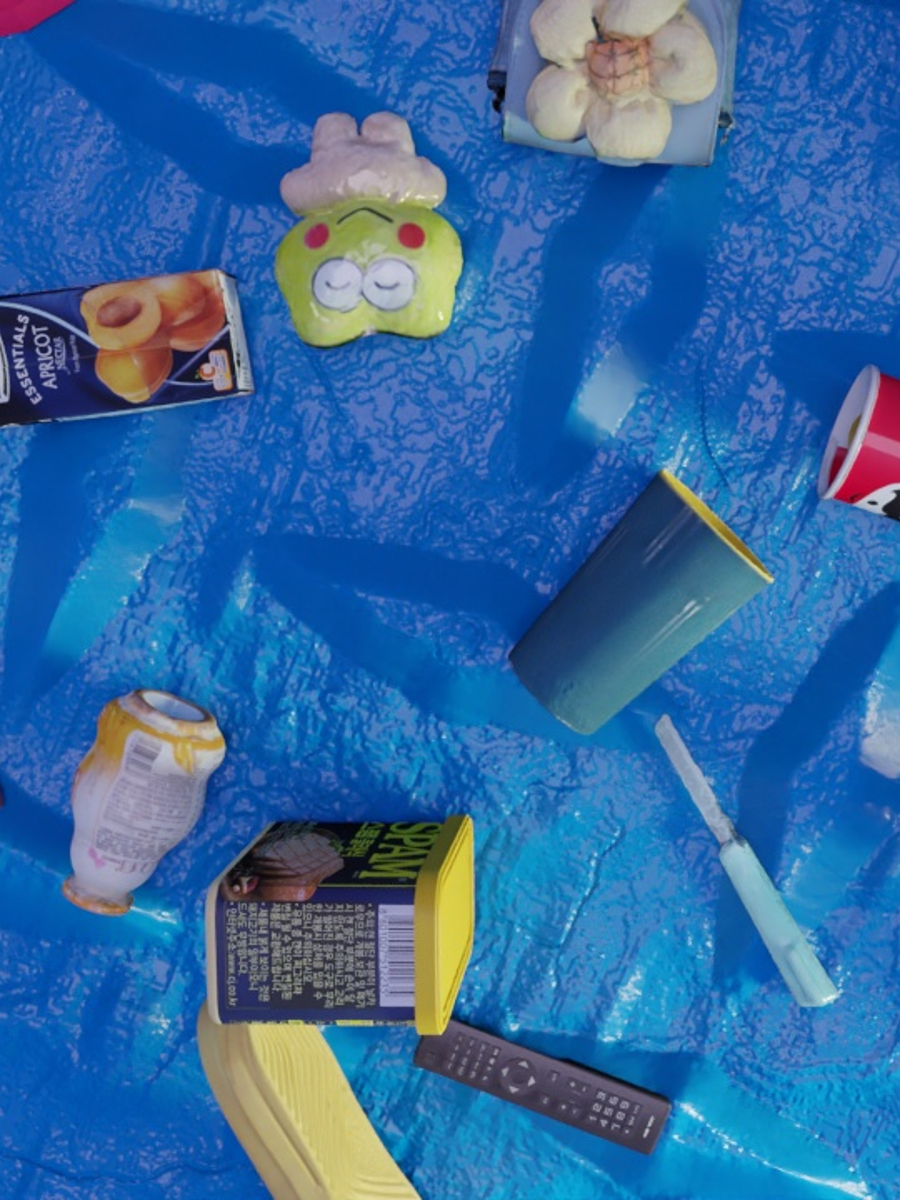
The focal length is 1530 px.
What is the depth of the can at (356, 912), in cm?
73.6
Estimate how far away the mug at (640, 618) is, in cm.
75.6
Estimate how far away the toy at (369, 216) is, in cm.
74.2
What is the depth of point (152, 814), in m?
0.729
